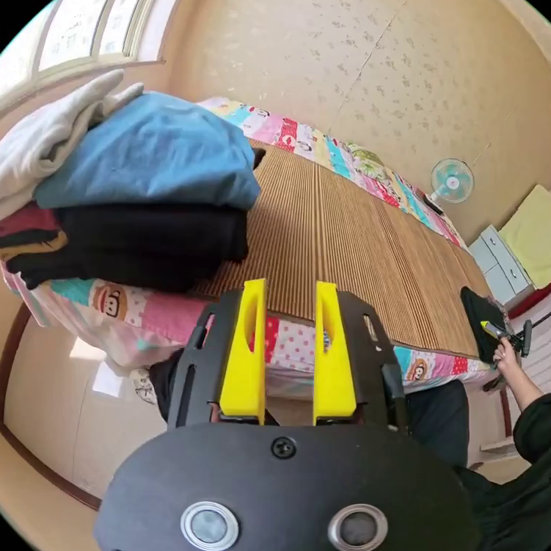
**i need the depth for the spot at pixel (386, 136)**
133.3 centimeters.

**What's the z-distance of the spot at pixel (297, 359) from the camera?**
38.8 centimeters.

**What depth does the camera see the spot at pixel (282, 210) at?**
61.9 centimeters.

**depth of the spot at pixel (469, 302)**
70.2 centimeters.

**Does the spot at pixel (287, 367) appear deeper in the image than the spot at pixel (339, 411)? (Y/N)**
Y.

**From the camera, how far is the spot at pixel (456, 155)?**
122.8 centimeters.

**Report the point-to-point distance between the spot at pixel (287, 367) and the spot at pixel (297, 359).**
2.5 centimeters.

